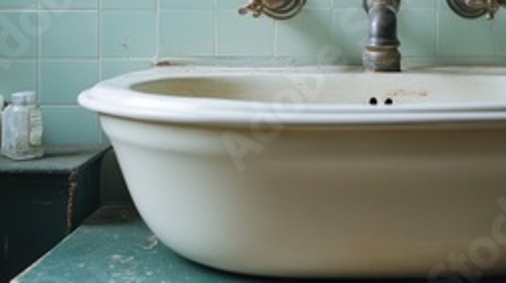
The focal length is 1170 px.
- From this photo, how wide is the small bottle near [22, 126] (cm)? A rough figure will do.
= 5
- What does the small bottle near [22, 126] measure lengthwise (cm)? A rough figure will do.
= 8
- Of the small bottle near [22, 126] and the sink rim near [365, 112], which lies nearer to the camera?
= sink rim
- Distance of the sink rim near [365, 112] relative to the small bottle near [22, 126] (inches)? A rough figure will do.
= 19
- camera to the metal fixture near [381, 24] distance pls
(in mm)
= 1386
